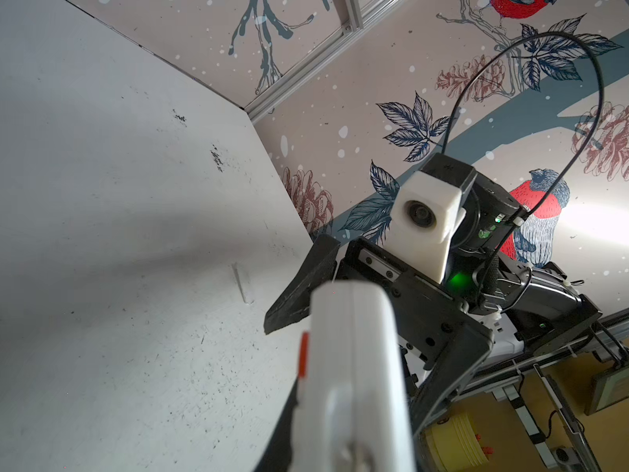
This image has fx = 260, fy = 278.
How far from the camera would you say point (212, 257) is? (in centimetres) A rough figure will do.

42 cm.

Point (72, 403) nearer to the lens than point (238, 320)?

Yep.

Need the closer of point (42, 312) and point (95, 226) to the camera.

Point (42, 312).

